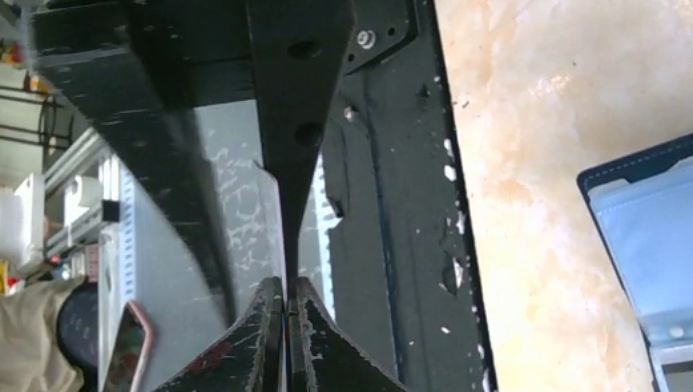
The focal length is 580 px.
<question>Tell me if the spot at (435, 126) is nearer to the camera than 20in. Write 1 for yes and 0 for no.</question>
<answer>1</answer>
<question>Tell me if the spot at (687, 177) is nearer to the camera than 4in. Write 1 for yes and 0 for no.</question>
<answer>0</answer>
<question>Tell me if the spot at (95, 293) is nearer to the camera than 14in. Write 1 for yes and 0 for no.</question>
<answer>0</answer>
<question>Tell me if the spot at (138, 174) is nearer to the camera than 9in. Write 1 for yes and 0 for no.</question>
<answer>1</answer>
